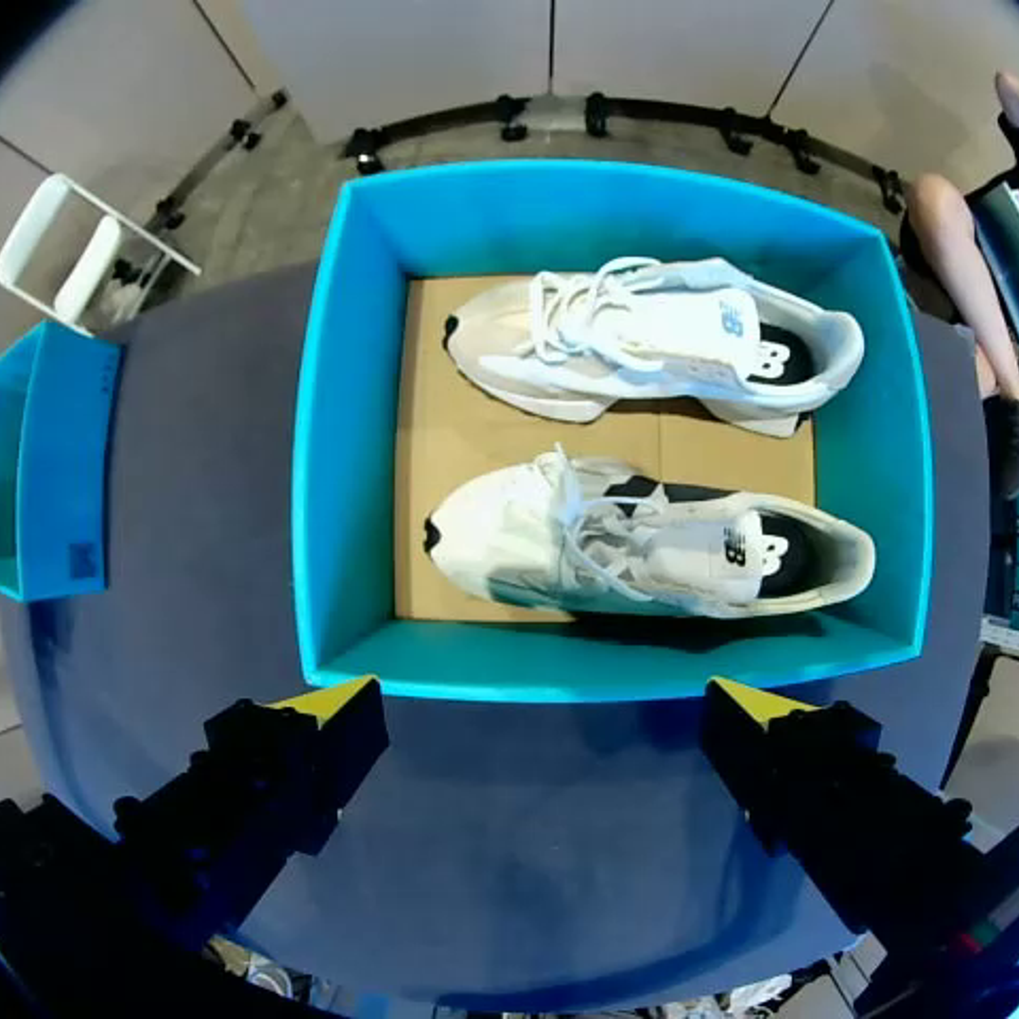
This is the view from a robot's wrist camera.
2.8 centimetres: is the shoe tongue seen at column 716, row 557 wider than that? Yes
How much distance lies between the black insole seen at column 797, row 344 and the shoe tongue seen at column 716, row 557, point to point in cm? The vector from the black insole seen at column 797, row 344 to the shoe tongue seen at column 716, row 557 has a length of 19.2 centimetres.
